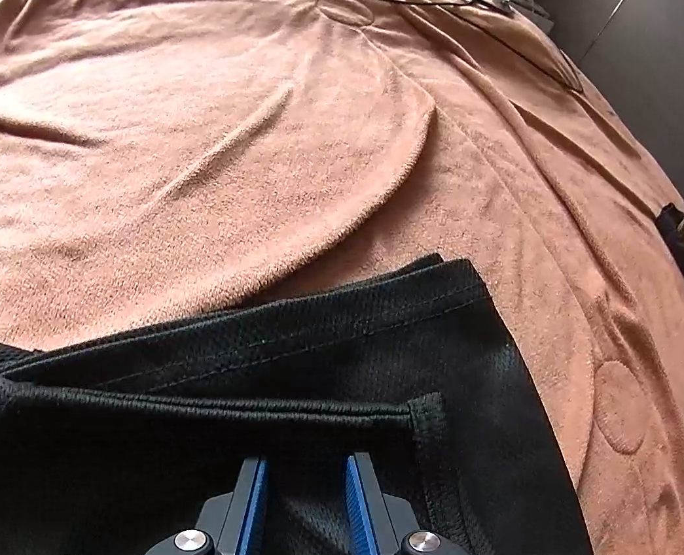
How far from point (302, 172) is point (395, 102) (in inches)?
4.41

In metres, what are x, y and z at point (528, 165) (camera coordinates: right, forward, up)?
(0.136, 0.265, 0.087)

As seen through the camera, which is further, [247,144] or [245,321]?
[247,144]

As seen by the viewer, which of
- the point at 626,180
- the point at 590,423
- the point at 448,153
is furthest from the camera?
the point at 626,180

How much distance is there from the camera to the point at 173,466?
99 millimetres

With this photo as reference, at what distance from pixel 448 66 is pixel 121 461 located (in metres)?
0.38

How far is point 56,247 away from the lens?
0.14 metres

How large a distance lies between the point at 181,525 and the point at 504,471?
0.360 feet

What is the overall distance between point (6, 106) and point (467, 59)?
37.3 cm

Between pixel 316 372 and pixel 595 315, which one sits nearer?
pixel 316 372

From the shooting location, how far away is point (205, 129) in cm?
19.8

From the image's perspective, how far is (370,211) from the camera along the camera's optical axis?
0.18 metres

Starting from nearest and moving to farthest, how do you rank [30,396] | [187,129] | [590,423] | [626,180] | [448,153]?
[30,396] → [590,423] → [187,129] → [448,153] → [626,180]

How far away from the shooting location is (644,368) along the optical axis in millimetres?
190

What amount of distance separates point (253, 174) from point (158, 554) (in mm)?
164

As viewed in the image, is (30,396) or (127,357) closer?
(30,396)

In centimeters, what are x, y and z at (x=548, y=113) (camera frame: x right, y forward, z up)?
(20.5, 33.9, 17.3)

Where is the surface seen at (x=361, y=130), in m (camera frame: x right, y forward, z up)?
(0.013, 0.228, 0.088)

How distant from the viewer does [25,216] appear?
142 mm

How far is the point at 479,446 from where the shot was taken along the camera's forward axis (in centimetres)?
12.6

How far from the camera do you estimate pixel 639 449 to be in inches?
6.28

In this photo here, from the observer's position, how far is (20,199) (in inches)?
5.78

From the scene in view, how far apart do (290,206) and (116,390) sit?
10.9 cm
